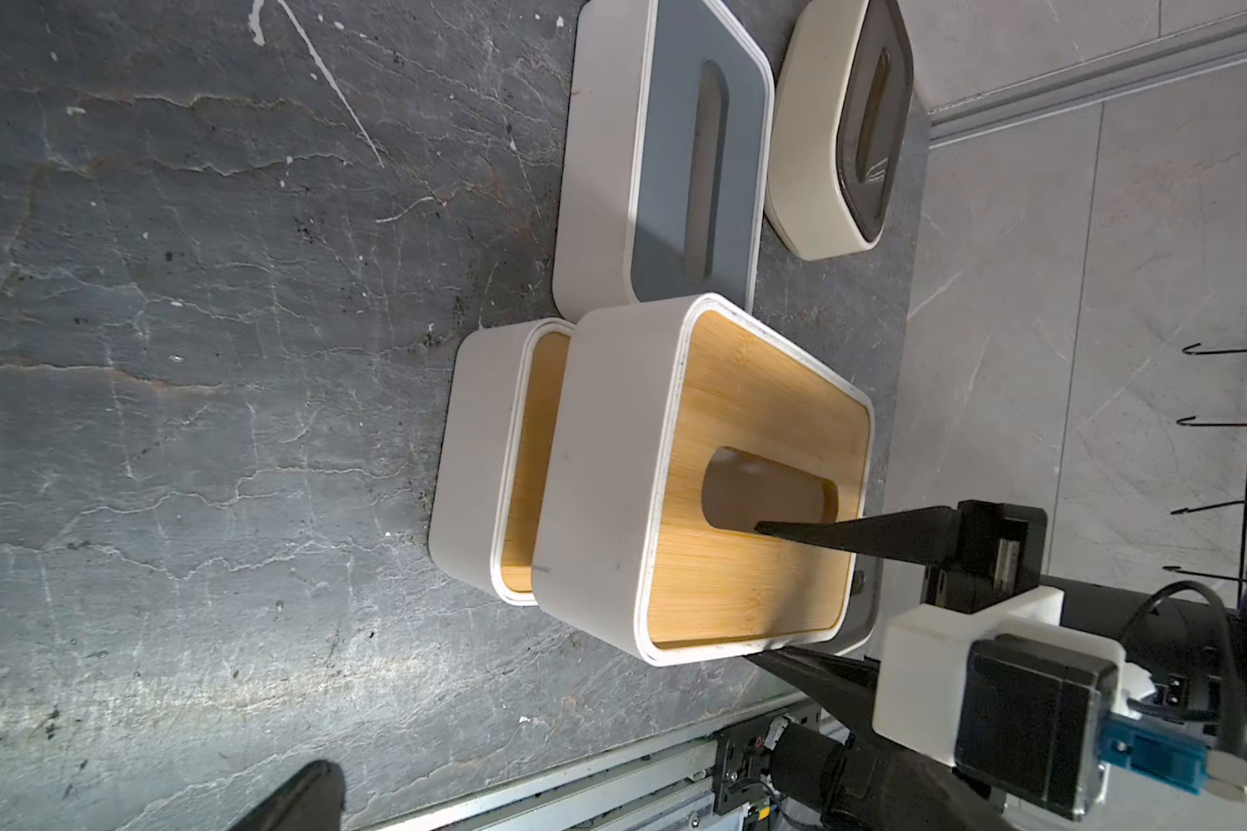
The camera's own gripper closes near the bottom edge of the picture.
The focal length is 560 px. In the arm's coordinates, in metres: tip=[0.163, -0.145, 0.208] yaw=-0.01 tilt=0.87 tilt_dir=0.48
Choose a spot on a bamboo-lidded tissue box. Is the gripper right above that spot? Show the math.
Bamboo-lidded tissue box: pixel (710, 435)
Spot straight below the gripper: (271, 574)
Offset right in the picture ≈ 0.107 m
Offset up in the picture ≈ 0.055 m
Picture right, in the arm's axes = (cos(yaw), sin(yaw)) = (cos(-0.01), sin(-0.01)) = (1.000, -0.010)
Picture up, in the arm's axes = (-sin(yaw), cos(yaw)) = (0.010, 1.000)
Move = offset right × picture right + offset up × picture up = 0.107 × (1.000, -0.010) + 0.055 × (0.010, 1.000) = (0.108, 0.054) m
New position = tip + move = (0.163, -0.145) + (0.108, 0.054) = (0.271, -0.091) m
Length of the move = √(0.108² + 0.054²) = 0.121 m
Lined up (within 0.02 m)? 0.121 ≥ 0.02, so no
